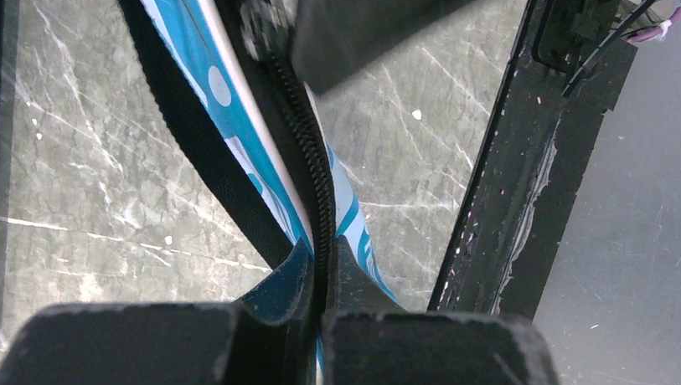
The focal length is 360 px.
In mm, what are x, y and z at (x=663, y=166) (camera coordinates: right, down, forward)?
(362, -29, 397)

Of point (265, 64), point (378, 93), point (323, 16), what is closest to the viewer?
point (323, 16)

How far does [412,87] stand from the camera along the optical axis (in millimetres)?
328

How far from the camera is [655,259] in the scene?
417mm

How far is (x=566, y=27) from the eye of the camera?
339 mm

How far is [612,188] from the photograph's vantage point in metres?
0.387

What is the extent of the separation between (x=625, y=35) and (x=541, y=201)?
184 mm

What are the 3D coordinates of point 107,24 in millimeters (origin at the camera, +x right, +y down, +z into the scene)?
(-175, -126, 272)

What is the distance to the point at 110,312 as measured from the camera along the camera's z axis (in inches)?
1.34

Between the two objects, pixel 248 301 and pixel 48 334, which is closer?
pixel 48 334

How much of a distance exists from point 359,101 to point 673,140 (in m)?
0.359

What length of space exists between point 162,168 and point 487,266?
1.063ft

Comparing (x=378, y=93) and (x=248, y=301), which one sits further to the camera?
(x=378, y=93)

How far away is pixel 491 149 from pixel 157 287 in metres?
0.333

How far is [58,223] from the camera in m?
0.288

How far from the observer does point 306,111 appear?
0.107 meters

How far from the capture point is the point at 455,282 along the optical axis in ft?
1.211

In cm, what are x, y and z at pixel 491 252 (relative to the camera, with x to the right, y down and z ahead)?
(15.6, 6.2, 37.0)

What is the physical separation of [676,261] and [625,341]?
4.49 inches

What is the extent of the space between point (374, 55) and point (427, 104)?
0.268 metres

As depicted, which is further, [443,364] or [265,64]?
[265,64]

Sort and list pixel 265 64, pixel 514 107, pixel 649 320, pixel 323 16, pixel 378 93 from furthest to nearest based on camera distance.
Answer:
pixel 649 320 → pixel 514 107 → pixel 378 93 → pixel 265 64 → pixel 323 16

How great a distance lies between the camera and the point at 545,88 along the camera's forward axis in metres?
0.352
